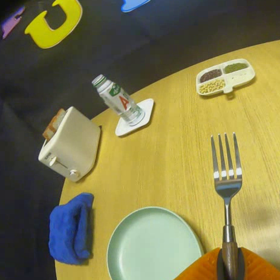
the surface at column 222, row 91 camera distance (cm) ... 43.6
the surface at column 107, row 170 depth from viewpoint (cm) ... 52.9
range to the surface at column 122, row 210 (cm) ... 39.4
